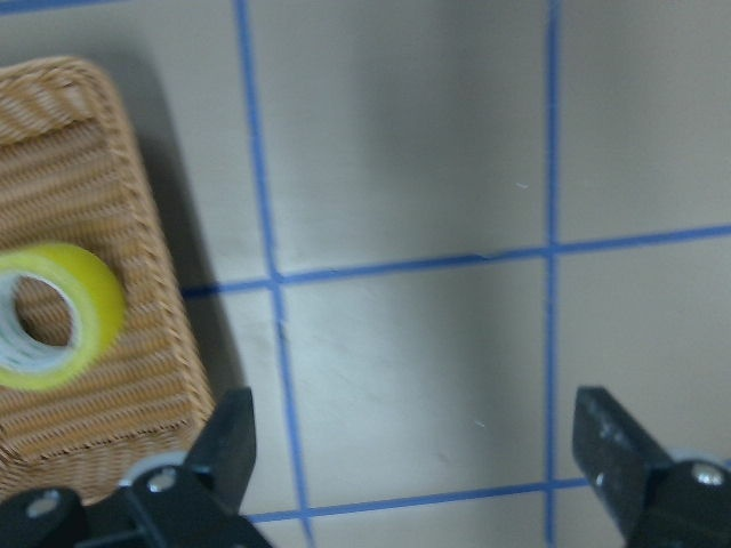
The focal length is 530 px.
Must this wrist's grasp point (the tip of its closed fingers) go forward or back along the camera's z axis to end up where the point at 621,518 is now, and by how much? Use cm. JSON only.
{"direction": "back", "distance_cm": 4.3}

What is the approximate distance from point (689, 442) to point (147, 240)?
52.1 cm

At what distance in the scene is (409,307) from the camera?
47.2 cm

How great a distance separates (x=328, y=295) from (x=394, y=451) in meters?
0.17

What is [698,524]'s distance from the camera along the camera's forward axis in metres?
0.08

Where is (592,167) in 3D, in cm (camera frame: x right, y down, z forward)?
(18.2, -8.8, 44.7)

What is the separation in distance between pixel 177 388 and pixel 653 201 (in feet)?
1.46

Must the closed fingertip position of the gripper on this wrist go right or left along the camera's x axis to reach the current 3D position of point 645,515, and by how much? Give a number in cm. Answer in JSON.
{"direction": "right", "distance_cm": 3.2}

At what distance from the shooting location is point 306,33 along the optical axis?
41.4 cm

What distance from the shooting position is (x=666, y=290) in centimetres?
47.7

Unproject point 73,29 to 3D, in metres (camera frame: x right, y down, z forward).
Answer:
(-0.230, -0.186, 0.406)

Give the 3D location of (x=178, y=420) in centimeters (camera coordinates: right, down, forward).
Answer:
(-17.7, 13.4, 48.1)

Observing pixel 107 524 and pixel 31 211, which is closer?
pixel 107 524

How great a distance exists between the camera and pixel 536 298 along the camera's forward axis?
474 mm

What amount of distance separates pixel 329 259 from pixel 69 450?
29.7 centimetres

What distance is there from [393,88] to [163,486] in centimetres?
38.1

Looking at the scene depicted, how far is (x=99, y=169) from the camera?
1.414 ft

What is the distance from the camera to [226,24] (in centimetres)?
41.0

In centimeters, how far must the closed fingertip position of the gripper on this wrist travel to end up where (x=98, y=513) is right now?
8.7

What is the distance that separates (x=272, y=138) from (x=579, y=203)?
0.26 m

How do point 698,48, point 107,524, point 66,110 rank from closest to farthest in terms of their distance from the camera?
point 107,524, point 66,110, point 698,48

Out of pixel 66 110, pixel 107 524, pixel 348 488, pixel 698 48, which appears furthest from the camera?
pixel 348 488

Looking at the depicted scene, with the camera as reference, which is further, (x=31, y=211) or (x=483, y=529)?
(x=483, y=529)

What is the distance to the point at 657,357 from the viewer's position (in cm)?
49.3

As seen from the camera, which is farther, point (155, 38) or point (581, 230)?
point (581, 230)

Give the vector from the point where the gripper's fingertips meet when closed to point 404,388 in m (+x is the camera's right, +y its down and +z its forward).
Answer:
(0.016, 0.069, 0.331)

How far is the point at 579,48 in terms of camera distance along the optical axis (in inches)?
16.68
